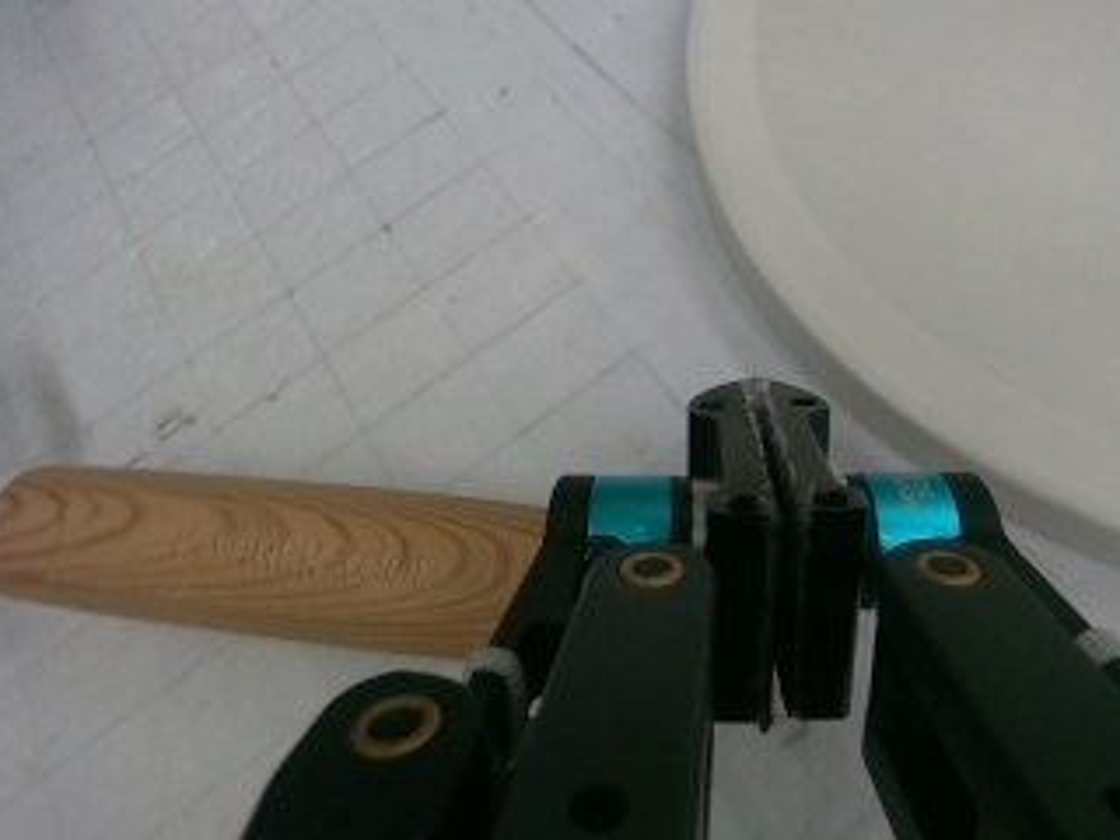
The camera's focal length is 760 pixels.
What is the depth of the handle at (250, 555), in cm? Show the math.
True size ≈ 2.3 cm
Edge pixels: (243, 630), (258, 480)
Size in the image = √((258 − 243)² + (630 − 480)²) = 151 px
Depth = focal length × true size / size in the image = 760 × 2.3 / 151 = 11.6 cm
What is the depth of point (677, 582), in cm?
6.6
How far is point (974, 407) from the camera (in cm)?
10.9
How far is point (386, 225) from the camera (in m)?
0.156
